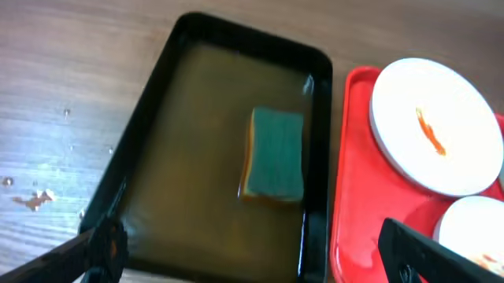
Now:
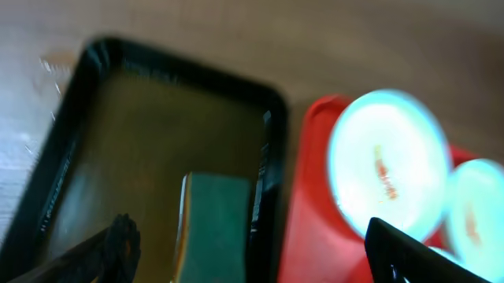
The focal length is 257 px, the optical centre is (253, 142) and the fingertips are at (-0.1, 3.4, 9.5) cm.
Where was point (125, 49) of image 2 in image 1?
[203, 25]
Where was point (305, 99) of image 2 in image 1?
[344, 71]
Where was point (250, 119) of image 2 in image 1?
[298, 81]
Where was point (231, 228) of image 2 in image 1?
[289, 149]
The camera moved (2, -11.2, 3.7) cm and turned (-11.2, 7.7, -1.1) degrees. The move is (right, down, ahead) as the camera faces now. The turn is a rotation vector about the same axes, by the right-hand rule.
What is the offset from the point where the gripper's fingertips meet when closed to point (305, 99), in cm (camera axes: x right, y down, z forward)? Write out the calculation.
Same point in image 1: (344, 71)
Lens distortion: small
With the camera's turn undone = (344, 71) rotated by (11.2, -7.7, 1.1) degrees = (314, 19)
Disparity in y = 19 − 99 = -80 px
Pixels from centre = 19 − 142 = -123 px
Depth = (focal length × move down − pixels from centre × move ahead) ÷ disparity = (257 × (-11.2) − (-123) × 3.7) ÷ (-80) = (-2878.4 − (-455.1)) ÷ (-80) = -2423.3 ÷ (-80) = 30.3 cm
Right of the camera = (x − centre x) × depth ÷ focal length = (305 − 253) × 30.3 ÷ 257 = 6.1 cm
Down from the camera = (y − centre y) × depth ÷ focal length = (99 − 142) × 30.3 ÷ 257 = -5.1 cm
Offset = (right, down, depth) − fingertips = (6.1, -5.1, 30.3) − (-0.1, 3.4, 9.5) = (6.2, -8.5, 20.8) cm
Between the fingers? no
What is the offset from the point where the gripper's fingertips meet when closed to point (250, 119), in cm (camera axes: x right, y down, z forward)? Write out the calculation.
Same point in image 1: (298, 81)
Lens distortion: small
With the camera's turn undone = (298, 81) rotated by (11.2, -7.7, 1.1) degrees = (266, 27)
Disparity in y = 27 − 119 = -92 px
Pixels from centre = 27 − 142 = -115 px
Depth = (focal length × move down − pixels from centre × move ahead) ÷ disparity = (257 × (-11.2) − (-115) × 3.7) ÷ (-92) = (-2878.4 − (-425.5)) ÷ (-92) = -2452.9 ÷ (-92) = 26.7 cm
Right of the camera = (x − centre x) × depth ÷ focal length = (250 − 253) × 26.7 ÷ 257 = -0.3 cm
Down from the camera = (y − centre y) × depth ÷ focal length = (119 − 142) × 26.7 ÷ 257 = -2.4 cm
Offset = (right, down, depth) − fingertips = (-0.3, -2.4, 26.7) − (-0.1, 3.4, 9.5) = (-0.2, -5.8, 17.2) cm
Between the fingers? no
